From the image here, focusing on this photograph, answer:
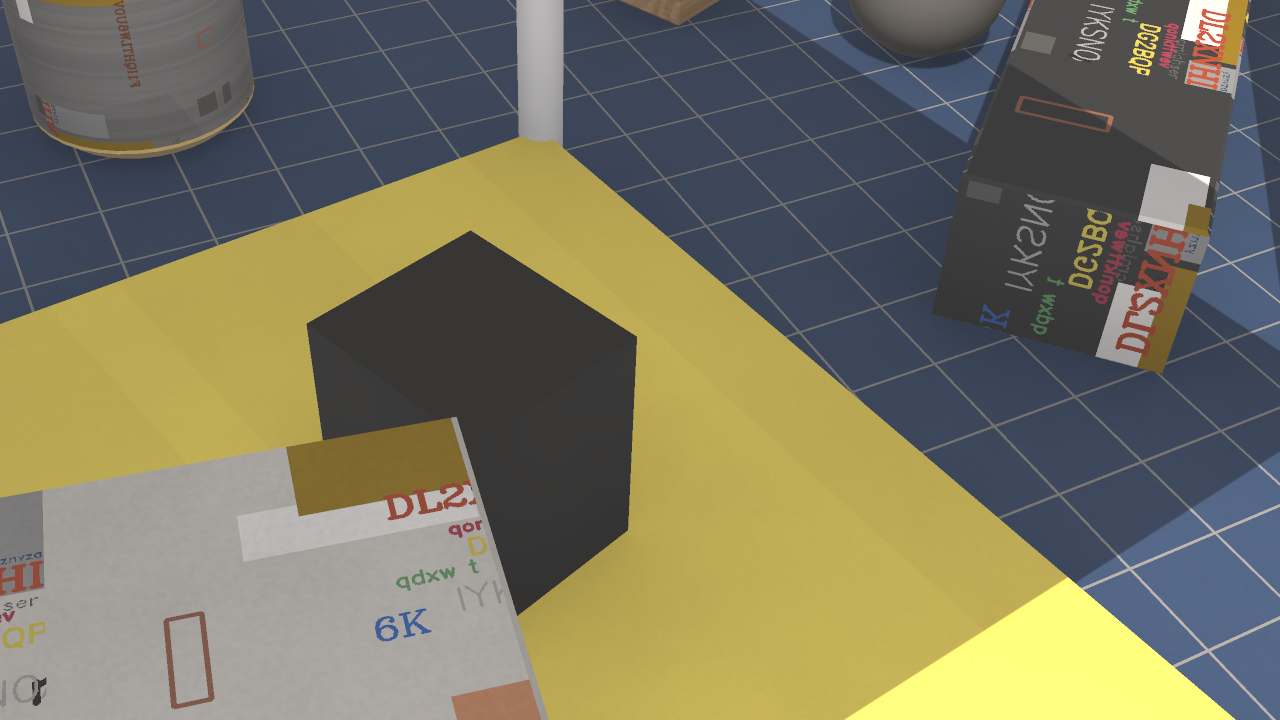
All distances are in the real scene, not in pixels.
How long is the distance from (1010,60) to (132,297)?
194mm

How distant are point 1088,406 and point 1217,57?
0.09 meters

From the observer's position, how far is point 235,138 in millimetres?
375

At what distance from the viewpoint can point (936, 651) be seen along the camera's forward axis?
0.25 metres

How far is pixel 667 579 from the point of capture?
0.853ft

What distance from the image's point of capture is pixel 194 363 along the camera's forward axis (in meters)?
0.30

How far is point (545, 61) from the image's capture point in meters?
0.34

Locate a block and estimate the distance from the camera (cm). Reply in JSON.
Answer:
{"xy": [504, 392], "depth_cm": 22.8}

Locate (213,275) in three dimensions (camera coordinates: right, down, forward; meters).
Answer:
(-0.087, -0.017, 0.316)

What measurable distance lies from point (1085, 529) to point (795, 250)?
0.10 metres

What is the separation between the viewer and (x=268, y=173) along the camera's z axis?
0.36 meters

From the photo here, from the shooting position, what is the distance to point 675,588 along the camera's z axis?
0.26 meters

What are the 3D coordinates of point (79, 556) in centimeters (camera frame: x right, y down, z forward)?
(-5.7, 2.0, 15.9)

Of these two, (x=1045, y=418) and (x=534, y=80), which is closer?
(x=1045, y=418)

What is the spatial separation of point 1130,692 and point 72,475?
183 millimetres

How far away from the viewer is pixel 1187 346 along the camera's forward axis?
1.082 ft

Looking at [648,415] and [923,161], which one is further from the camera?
[923,161]

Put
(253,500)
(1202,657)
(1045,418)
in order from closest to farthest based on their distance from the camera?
1. (253,500)
2. (1202,657)
3. (1045,418)
